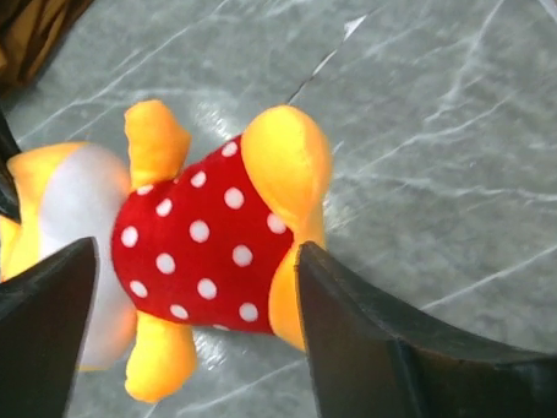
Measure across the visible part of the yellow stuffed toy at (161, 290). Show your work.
True size ≈ 12.9 cm
Edge pixels: (157, 400), (168, 110)
Size in pixels = sqrt((168 - 157)^2 + (400 - 110)^2) = 290 px
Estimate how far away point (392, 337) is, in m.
0.075
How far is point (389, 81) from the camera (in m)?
0.361
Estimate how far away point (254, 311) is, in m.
0.188
